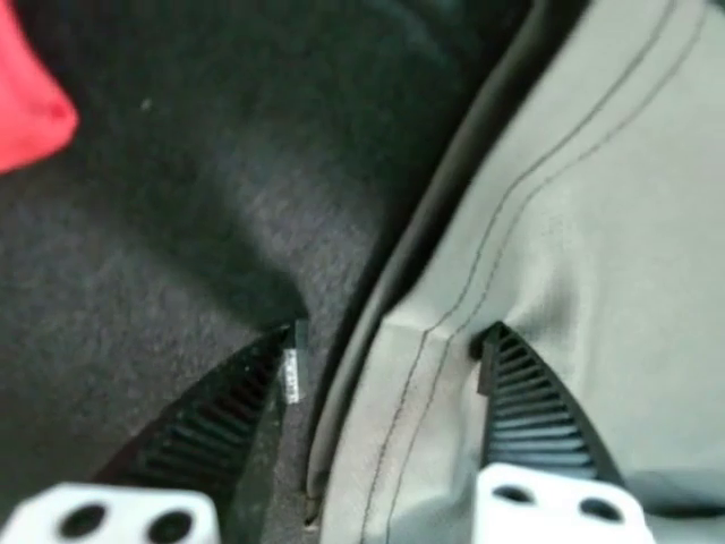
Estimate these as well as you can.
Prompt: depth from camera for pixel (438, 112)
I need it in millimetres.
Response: Approximately 119 mm.

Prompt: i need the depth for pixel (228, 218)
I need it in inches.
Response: Approximately 5.0 in.

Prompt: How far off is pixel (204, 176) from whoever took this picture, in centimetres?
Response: Approximately 12.5 cm.

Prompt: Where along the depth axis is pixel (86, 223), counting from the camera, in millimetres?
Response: Approximately 130 mm.

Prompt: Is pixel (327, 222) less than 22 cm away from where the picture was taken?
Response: Yes.

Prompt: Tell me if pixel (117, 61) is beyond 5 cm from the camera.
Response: Yes.

